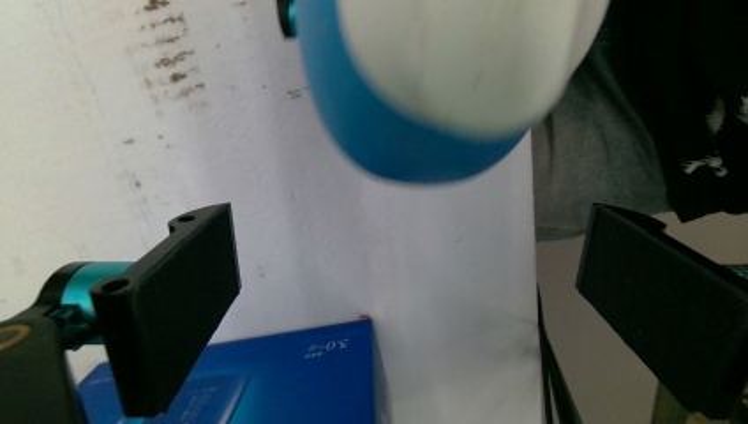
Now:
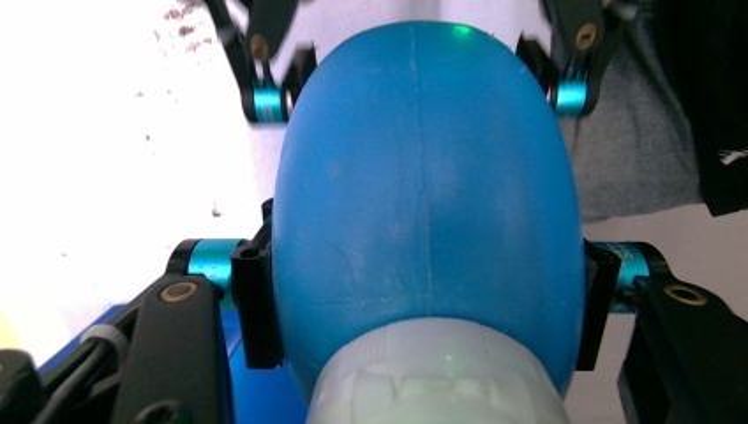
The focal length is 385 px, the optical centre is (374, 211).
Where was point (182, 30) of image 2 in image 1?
[173, 77]
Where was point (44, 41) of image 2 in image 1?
[29, 94]
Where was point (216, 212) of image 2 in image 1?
hidden
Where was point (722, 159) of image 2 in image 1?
[685, 169]
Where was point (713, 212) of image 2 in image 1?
[682, 219]
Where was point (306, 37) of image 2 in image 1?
[296, 78]
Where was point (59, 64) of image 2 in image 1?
[44, 116]
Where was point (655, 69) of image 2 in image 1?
[616, 91]
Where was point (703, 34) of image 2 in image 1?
[654, 59]
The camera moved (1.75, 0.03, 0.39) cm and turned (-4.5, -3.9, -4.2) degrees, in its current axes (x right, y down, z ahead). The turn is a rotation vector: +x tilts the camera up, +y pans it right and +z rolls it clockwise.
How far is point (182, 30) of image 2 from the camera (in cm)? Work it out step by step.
In image 1: (173, 77)
Lens distortion: small
Without the rotation = (173, 77) rotated by (4.5, 3.9, 4.2) degrees = (211, 33)
Shift in x = 211 - 182 = 29 px
Pixels from centre = 211 - 374 = -163 px
Depth = (focal length * move right - pixels from centre * move ahead) / shift = (385 * 1.75 - (-163) * 0.39) / 29 = (673.75 - (-63.57)) / 29 = 737.32 / 29 = 25.4 cm
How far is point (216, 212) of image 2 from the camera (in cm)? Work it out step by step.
In image 1: hidden, so can't triangulate
Depth ≈ 31.4 cm
